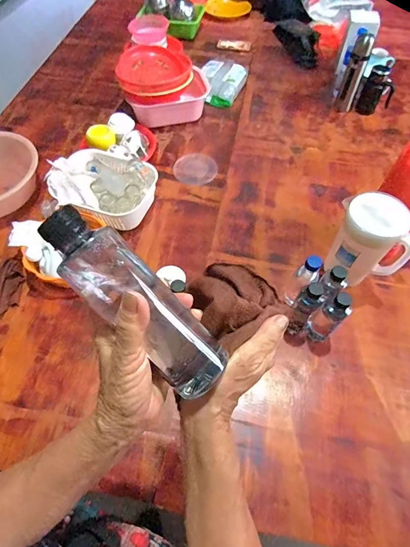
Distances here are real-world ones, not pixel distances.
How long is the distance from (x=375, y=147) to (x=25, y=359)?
1254 mm

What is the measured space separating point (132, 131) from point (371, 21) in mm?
966

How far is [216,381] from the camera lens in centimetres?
28.0

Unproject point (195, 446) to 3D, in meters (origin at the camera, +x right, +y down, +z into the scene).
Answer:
(-0.008, 0.144, 0.282)

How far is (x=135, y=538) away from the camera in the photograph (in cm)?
39.0

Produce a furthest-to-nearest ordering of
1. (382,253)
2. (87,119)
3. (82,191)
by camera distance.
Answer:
1. (87,119)
2. (82,191)
3. (382,253)

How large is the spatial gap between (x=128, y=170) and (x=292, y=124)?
647 millimetres

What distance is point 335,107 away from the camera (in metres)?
1.286

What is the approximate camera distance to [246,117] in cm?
126.3

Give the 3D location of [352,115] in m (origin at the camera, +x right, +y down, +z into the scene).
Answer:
(0.553, -0.589, 1.263)

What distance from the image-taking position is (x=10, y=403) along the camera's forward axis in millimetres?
749

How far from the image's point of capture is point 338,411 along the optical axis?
702mm

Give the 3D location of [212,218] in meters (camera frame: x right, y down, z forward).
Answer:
(0.021, -0.163, 1.009)

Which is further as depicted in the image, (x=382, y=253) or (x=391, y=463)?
(x=382, y=253)

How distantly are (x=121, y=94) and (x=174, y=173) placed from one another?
0.486m

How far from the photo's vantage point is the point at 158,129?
4.077ft

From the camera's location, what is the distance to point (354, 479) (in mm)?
638

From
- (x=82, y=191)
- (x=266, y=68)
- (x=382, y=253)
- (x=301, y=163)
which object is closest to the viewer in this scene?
(x=382, y=253)

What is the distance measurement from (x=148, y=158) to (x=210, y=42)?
0.895 meters

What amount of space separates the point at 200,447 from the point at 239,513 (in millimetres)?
63

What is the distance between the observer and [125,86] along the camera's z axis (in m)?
1.171

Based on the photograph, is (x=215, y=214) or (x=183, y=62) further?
(x=183, y=62)

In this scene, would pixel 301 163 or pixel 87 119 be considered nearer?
pixel 301 163
